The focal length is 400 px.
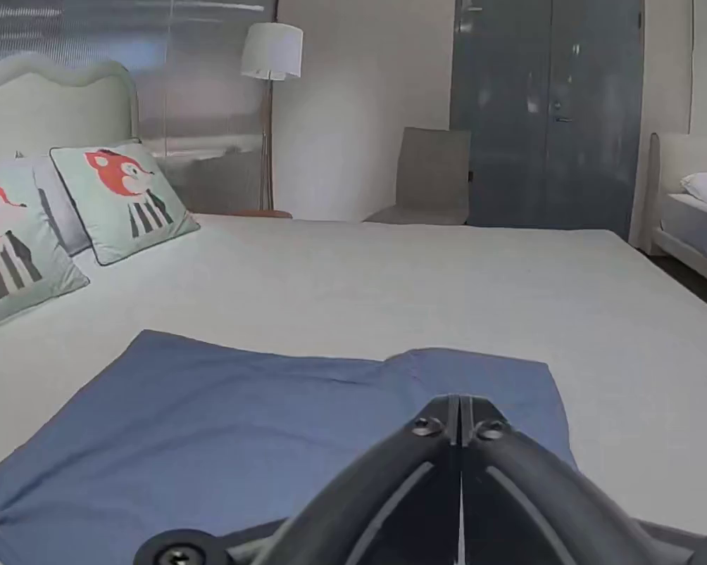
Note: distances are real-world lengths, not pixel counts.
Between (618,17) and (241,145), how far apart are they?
2.872 meters

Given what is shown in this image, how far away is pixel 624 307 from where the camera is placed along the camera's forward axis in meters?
0.653

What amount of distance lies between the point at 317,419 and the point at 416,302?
14.23 inches

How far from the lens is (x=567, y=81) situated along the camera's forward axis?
2.277 m

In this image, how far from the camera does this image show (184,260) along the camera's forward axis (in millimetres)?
1041

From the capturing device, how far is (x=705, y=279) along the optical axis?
171.3cm

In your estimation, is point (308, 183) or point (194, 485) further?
point (308, 183)

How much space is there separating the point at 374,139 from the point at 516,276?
2179mm

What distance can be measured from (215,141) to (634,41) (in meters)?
3.001

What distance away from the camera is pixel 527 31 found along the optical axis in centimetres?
222.9

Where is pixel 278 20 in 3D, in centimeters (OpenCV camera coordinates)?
(-70.1, -194.4, 265.2)

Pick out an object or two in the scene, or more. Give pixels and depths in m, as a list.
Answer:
- T-shirt (233, 423): 0.457 m

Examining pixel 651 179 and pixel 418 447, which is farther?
pixel 651 179

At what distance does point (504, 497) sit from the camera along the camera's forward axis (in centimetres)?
7.6

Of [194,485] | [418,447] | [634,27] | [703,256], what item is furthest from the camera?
[634,27]

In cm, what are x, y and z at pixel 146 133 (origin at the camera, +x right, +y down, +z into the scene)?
(-105.4, -66.1, 174.5)

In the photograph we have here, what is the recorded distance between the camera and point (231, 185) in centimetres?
256.5

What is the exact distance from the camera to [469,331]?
63.5 centimetres
